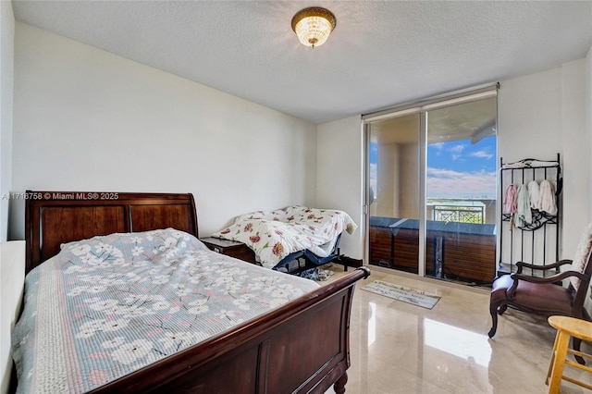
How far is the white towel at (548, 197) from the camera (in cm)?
260.4
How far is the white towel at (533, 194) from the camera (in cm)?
267.2
